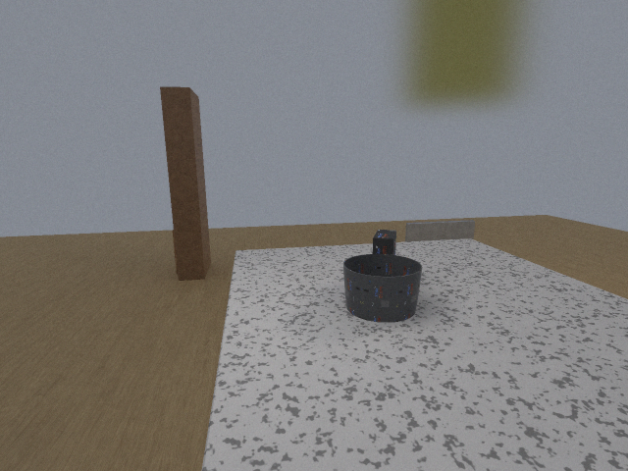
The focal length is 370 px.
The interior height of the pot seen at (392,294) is 8 centimeters.
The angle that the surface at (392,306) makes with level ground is 85 degrees.
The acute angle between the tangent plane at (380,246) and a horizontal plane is 90 degrees.
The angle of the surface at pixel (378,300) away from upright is 5 degrees.
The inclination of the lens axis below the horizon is 13 degrees.
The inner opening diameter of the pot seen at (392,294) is 13 centimeters.
